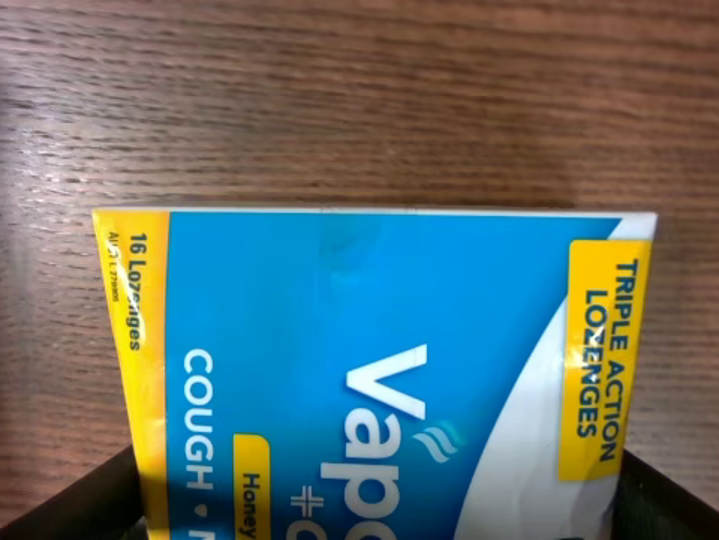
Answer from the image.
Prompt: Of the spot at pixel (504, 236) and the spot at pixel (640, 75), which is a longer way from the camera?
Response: The spot at pixel (640, 75).

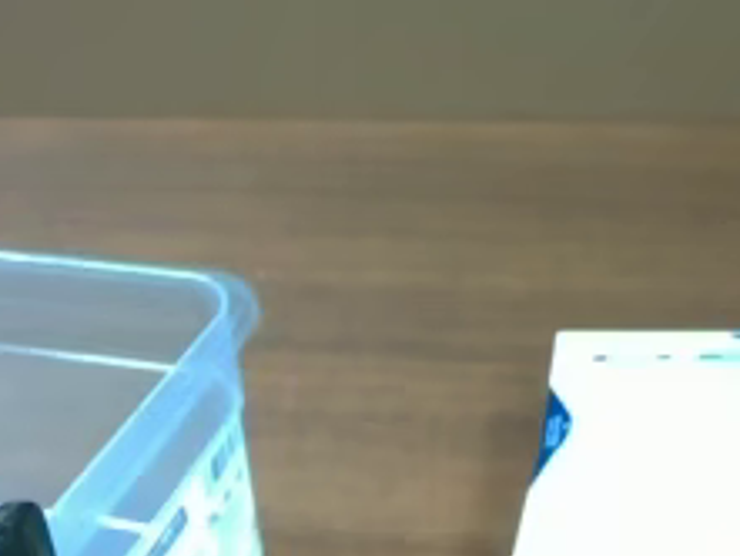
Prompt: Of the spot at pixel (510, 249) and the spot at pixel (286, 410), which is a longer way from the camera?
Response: The spot at pixel (510, 249).

